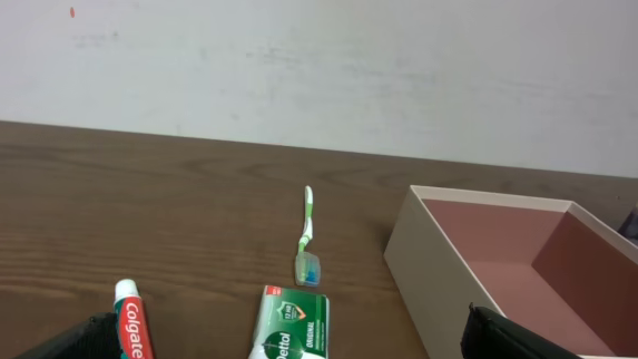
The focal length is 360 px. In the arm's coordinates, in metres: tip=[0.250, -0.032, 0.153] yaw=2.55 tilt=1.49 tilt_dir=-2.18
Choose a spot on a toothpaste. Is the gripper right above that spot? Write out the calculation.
Toothpaste: pixel (134, 351)
Going straight down, the gripper lands: below the picture
Offset right in the picture ≈ -0.077 m
Offset up in the picture ≈ 0.093 m
Picture right, in the arm's axes = (cos(yaw), sin(yaw)) = (cos(2.55), sin(2.55)) = (-0.830, 0.558)
Picture up, in the arm's axes = (-sin(yaw), cos(yaw)) = (-0.558, -0.830)
Move = offset right * picture right + offset up * picture up = -0.077 * (-0.830, 0.558) + 0.093 * (-0.558, -0.830) = (0.012, -0.120) m
New position = tip + move = (0.250, -0.032) + (0.012, -0.120) = (0.262, -0.152) m
Length of the move = sqrt(0.012^2 + (-0.120)^2) = 0.121 m
Lined up (within 0.02 m)? 0.121 >= 0.02, so no
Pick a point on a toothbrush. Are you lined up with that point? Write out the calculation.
Toothbrush: pixel (306, 235)
Going straight down, the gripper lands: below the picture
Offset right in the picture ≈ 0.053 m
Offset up in the picture ≈ 0.267 m
Picture right, in the arm's axes = (cos(yaw), sin(yaw)) = (cos(2.55), sin(2.55)) = (-0.830, 0.558)
Picture up, in the arm's axes = (-sin(yaw), cos(yaw)) = (-0.558, -0.830)
Move = offset right * picture right + offset up * picture up = 0.053 * (-0.830, 0.558) + 0.267 * (-0.558, -0.830) = (-0.193, -0.192) m
New position = tip + move = (0.250, -0.032) + (-0.193, -0.192) = (0.057, -0.224) m
Length of the move = sqrt((-0.193)^2 + (-0.192)^2) = 0.272 m
Lined up (within 0.02 m)? 0.272 >= 0.02, so no
